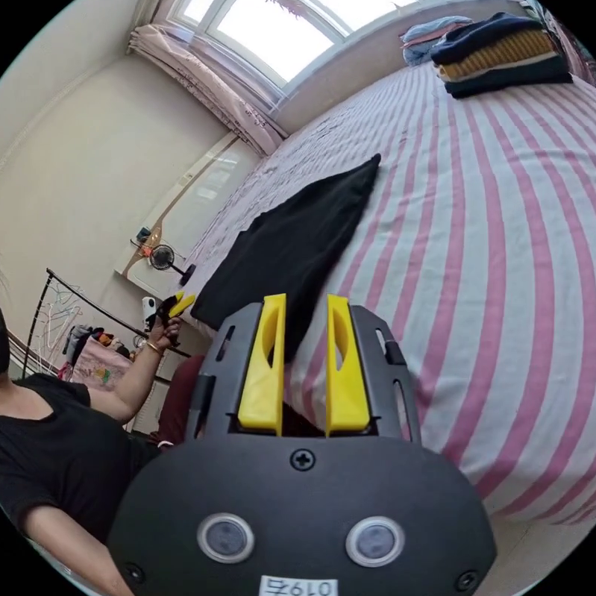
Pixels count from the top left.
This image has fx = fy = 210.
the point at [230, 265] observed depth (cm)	67.5
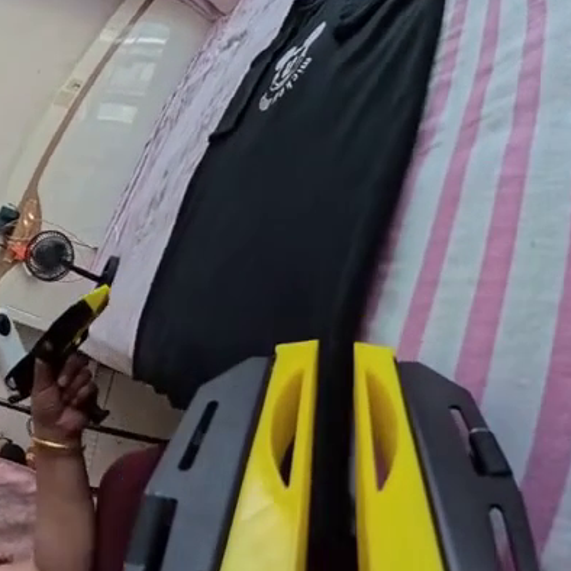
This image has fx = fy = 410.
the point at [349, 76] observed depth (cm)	39.6
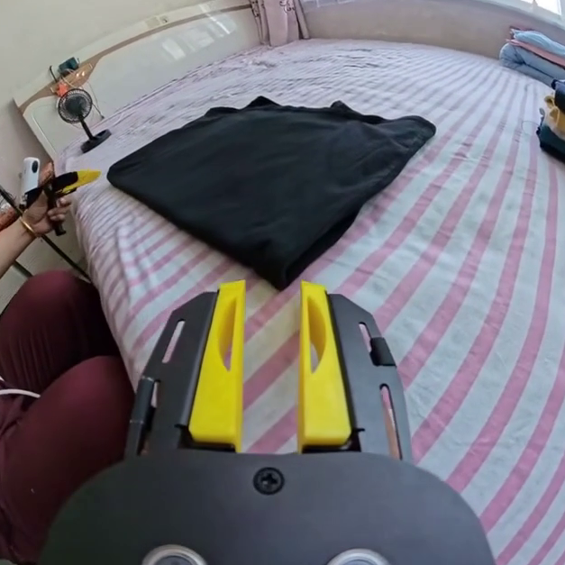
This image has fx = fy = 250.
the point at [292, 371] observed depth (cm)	18.7
